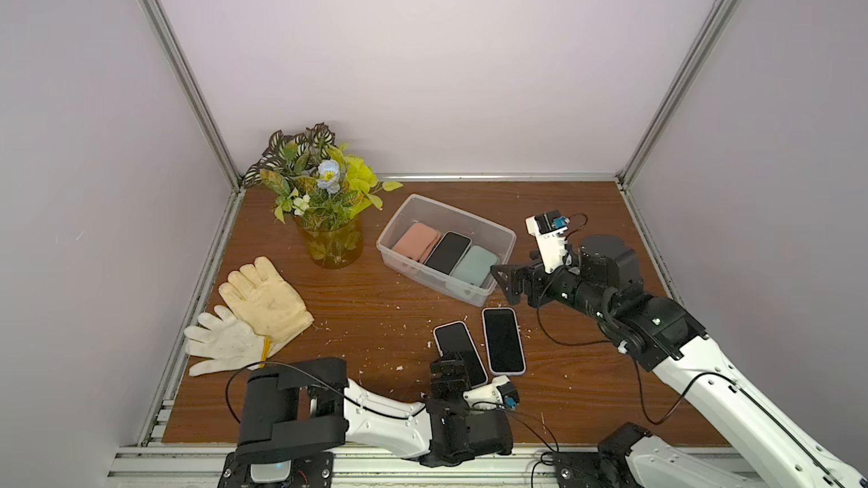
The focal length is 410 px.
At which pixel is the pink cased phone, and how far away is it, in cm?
(418, 243), 106.6 cm
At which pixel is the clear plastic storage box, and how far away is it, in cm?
(455, 253), 104.8 cm
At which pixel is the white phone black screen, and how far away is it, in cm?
(502, 328), 91.8 cm
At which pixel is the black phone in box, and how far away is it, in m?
(446, 256), 1.046 m
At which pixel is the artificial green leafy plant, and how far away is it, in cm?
(319, 184), 87.1 cm
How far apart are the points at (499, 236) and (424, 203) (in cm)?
20.9
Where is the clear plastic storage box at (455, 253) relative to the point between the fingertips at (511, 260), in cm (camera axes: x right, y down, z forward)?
-6.4, 1.7, 31.8
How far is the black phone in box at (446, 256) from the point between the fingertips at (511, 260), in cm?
32.9
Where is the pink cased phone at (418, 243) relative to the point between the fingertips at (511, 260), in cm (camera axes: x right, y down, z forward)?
-15.7, -0.8, 33.6
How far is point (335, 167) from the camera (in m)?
0.884
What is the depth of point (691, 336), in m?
0.484
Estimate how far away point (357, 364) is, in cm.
88.8
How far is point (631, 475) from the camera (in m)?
0.634
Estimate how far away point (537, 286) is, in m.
0.628
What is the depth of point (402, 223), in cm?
110.2
